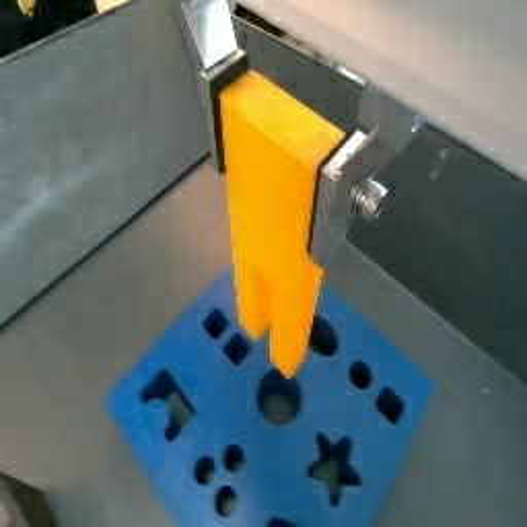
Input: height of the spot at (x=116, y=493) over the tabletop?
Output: about 0.000 meters
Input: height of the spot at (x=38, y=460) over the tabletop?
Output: about 0.000 meters
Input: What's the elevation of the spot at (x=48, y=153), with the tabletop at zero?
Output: about 0.075 meters
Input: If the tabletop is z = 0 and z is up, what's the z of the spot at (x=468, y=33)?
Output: about 0.317 meters
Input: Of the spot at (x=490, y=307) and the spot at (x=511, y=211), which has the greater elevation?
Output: the spot at (x=511, y=211)
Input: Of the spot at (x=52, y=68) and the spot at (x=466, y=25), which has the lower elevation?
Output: the spot at (x=52, y=68)
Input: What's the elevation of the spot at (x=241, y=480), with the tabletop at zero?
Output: about 0.049 meters
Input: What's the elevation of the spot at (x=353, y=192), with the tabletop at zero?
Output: about 0.269 meters
